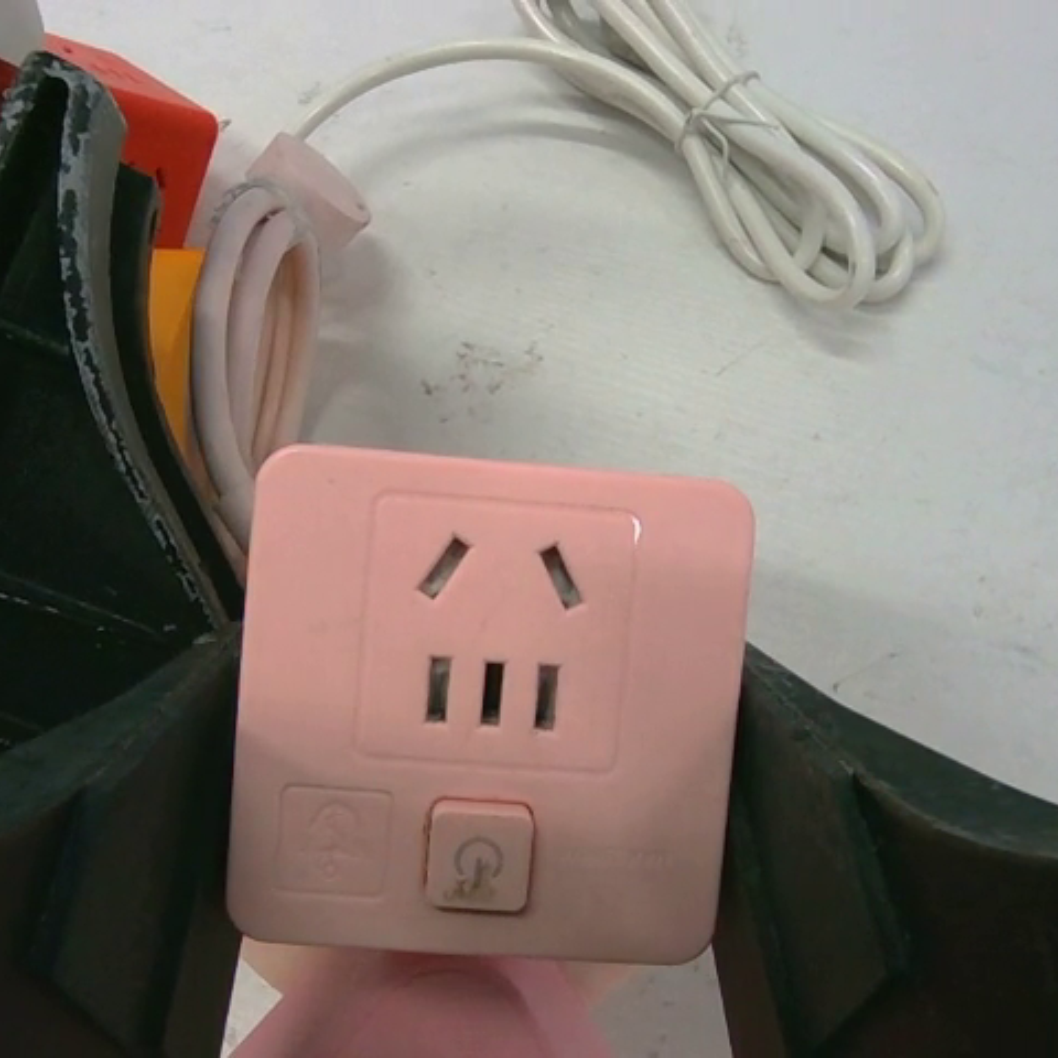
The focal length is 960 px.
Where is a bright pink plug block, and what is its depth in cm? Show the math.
Location: (497, 640)
Opposite edges: (468, 953), (509, 463)
Span in pixels = sqrt((509 - 468)**2 + (953 - 463)**2) = 492 px
Physical span ~ 5.4 cm
Depth = focal length * physical span / span in pixels = 960 * 5.4 / 492 = 10.5 cm
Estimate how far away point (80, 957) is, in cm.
7.8
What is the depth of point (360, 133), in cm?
34.6
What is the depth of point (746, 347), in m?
0.292
